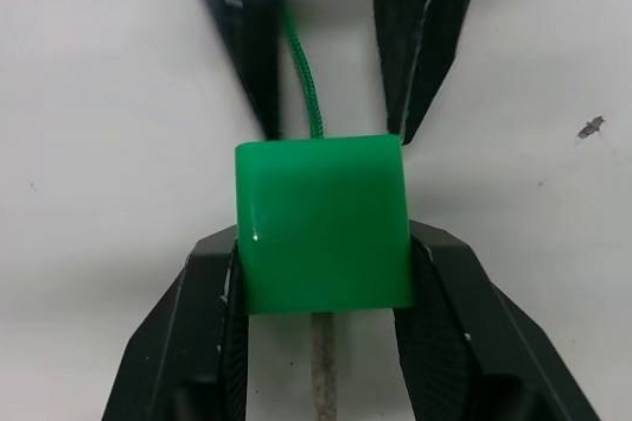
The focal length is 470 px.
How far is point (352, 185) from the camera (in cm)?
7.8
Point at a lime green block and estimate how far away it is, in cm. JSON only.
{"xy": [323, 219], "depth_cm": 7.8}
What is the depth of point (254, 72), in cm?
8.6
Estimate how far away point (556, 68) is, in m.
0.109
